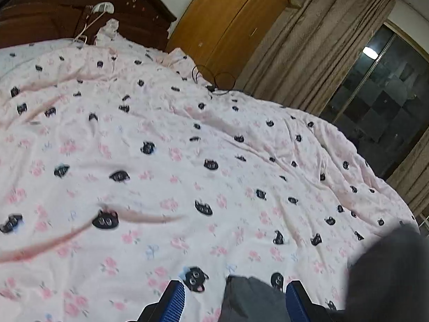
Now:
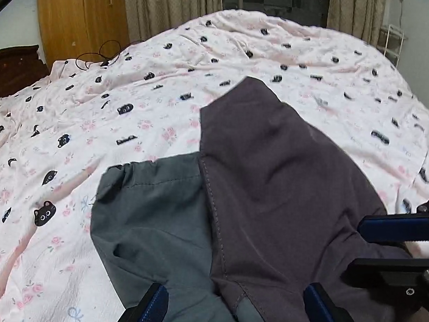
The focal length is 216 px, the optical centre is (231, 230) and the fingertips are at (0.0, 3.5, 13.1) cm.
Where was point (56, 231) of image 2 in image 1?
[113, 252]
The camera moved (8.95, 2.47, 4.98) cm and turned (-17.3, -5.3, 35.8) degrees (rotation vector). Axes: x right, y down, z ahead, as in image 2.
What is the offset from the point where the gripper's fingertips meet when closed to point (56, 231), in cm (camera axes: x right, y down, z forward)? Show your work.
Same point in image 1: (113, 252)
Lens distortion: too large to triangulate
Estimated depth ≈ 16.1 cm
Right of the camera ≈ -17.3 cm
Down from the camera ≈ 0.1 cm
Offset = (right, down, depth) - fingertips = (-17.3, 0.1, 16.1) - (0.0, 3.5, 13.1) = (-17.3, -3.4, 3.0) cm
Between the fingers? no
